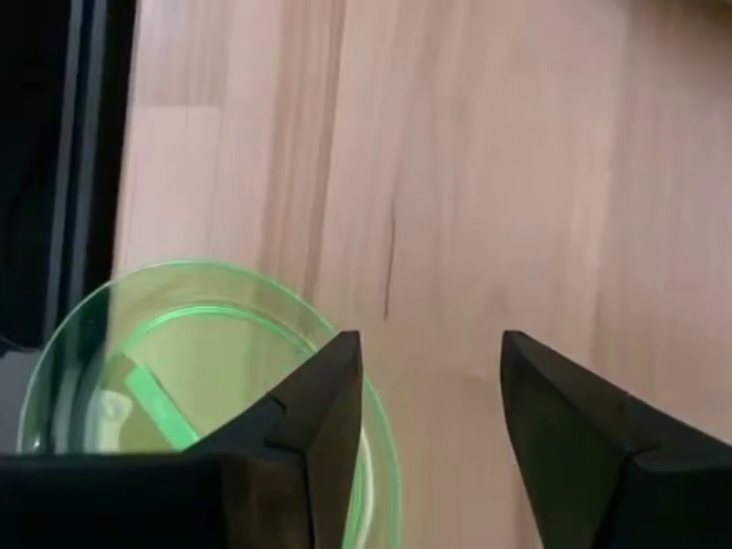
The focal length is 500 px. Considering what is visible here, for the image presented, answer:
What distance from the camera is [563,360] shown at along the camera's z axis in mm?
84

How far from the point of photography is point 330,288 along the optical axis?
18.0 cm

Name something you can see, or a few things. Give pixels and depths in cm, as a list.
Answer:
- lime plate (240, 354): 19.2 cm

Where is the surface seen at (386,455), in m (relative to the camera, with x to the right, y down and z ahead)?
(0.007, 0.063, 0.173)

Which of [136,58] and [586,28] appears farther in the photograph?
[136,58]

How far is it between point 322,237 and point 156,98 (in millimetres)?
94

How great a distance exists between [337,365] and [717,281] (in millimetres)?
121

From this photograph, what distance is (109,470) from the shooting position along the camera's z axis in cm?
3.5

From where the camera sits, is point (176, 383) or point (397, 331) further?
point (176, 383)

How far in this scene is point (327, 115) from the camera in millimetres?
180

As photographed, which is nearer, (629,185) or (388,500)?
(629,185)

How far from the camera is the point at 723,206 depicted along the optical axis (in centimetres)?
13.8

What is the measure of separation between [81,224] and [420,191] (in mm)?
143

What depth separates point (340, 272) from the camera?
179mm

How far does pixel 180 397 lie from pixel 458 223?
0.130m

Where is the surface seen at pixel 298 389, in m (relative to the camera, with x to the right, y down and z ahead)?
(-0.010, 0.017, 0.074)

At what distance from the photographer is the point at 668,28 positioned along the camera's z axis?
0.143 meters

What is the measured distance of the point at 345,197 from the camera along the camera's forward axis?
0.584 feet
